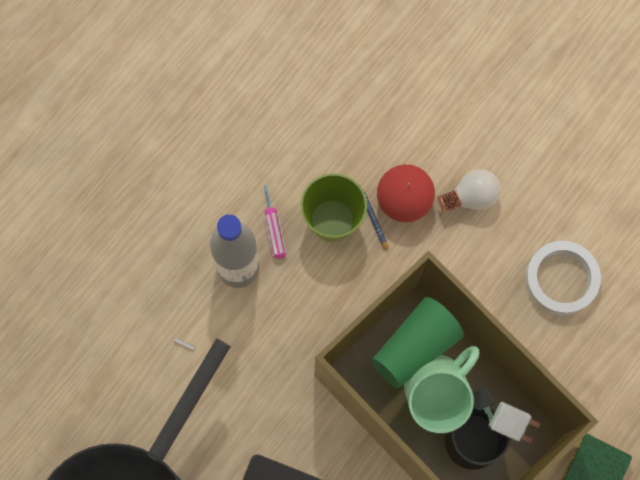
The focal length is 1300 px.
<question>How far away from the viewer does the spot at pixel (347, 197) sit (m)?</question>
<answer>1.8 meters</answer>
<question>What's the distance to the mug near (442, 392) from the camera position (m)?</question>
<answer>1.7 meters</answer>
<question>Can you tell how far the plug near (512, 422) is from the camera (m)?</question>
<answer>1.7 meters</answer>
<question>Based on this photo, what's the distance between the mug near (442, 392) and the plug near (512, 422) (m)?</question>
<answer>0.1 meters</answer>
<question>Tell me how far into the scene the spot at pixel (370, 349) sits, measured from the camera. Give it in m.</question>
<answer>1.8 meters</answer>
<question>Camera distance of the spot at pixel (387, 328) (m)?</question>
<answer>1.8 meters</answer>
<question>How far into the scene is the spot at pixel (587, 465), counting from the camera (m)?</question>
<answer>1.7 meters</answer>
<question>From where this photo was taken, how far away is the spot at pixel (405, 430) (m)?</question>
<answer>1.8 meters</answer>
